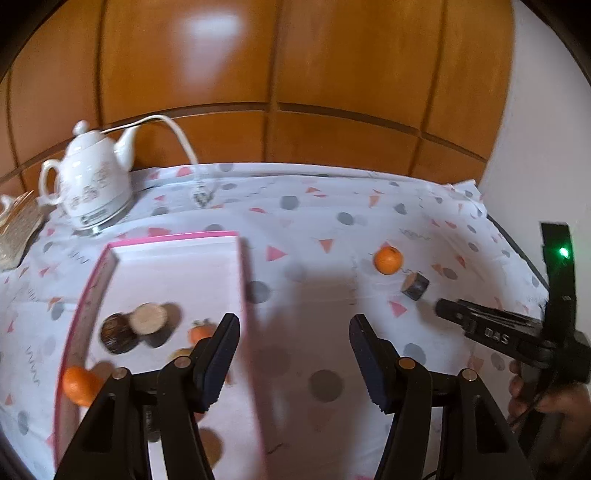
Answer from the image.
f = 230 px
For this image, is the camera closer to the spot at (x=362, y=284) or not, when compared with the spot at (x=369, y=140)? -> yes
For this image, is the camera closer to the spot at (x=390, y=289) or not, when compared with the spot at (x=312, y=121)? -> yes
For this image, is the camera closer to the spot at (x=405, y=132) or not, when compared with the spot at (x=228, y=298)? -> no
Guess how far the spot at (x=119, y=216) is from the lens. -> 31.9 cm
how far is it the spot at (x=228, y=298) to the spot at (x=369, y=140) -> 47.1 cm
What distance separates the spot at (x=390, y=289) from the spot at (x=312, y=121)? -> 37.2 cm
